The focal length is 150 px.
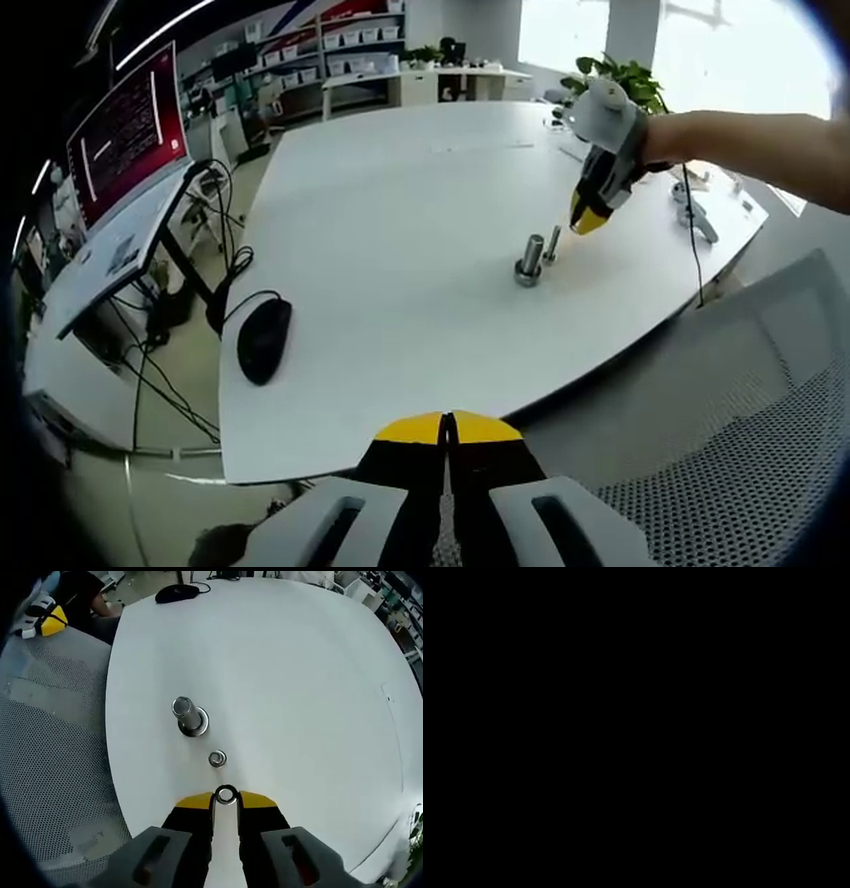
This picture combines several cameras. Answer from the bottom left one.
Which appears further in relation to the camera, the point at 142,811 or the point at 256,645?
the point at 256,645

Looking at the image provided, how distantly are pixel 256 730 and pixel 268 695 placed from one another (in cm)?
5.3

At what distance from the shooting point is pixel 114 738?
0.200 m

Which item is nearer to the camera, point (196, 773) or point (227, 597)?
point (196, 773)

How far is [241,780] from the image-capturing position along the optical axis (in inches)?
6.91

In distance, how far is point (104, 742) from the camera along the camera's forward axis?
224mm

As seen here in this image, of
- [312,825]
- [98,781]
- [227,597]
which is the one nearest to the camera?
[312,825]

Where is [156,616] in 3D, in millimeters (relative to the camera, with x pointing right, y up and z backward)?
(-128, 255, -260)

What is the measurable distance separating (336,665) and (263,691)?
17.9cm

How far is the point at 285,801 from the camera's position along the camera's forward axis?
16.4 centimetres

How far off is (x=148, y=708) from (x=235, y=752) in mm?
136

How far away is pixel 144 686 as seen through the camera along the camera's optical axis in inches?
8.47

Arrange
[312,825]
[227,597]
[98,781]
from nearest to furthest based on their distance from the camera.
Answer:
[312,825] < [98,781] < [227,597]

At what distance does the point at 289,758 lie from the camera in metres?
0.176

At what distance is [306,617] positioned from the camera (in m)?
0.231

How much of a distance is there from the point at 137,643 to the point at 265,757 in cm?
30.4

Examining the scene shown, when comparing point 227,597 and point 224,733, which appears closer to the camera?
point 224,733

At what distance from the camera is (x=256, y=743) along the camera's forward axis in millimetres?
184

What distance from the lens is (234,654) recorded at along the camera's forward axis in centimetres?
21.5

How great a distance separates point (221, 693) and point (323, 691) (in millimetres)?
165

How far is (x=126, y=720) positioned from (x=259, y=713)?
189 mm

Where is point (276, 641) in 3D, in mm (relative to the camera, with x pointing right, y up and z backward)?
(111, 153, -216)

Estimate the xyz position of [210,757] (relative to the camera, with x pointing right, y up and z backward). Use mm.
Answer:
(-1, -34, -182)
